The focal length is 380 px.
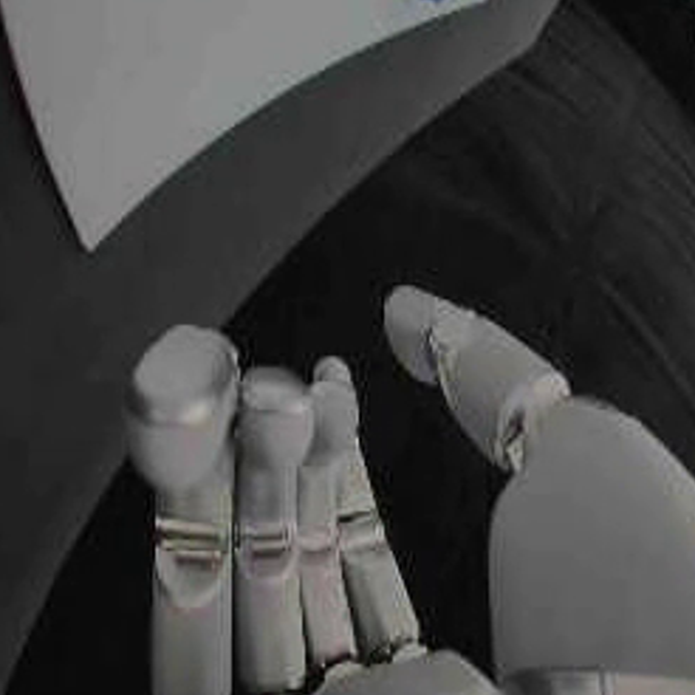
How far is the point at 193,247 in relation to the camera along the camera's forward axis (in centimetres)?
24.3

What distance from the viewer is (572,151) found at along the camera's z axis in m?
1.086

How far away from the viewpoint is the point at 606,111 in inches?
47.40

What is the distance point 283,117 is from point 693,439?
1219mm

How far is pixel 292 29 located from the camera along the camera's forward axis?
0.614 feet

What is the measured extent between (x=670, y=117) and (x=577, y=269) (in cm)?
121.4

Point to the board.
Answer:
(185, 18)

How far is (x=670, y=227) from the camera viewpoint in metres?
1.068

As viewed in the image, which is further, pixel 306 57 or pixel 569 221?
pixel 569 221

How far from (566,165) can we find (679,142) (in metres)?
0.876

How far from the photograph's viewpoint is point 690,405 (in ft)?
2.729

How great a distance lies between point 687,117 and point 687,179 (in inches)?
18.02

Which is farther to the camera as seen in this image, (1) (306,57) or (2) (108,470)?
(2) (108,470)

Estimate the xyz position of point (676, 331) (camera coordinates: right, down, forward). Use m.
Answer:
(1.019, -0.087, 0.914)

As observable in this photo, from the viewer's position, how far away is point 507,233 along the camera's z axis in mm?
922

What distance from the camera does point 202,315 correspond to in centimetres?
29.5

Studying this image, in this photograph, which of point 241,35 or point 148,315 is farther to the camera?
point 148,315

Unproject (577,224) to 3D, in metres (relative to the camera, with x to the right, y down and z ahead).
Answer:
(0.655, -0.317, 0.979)
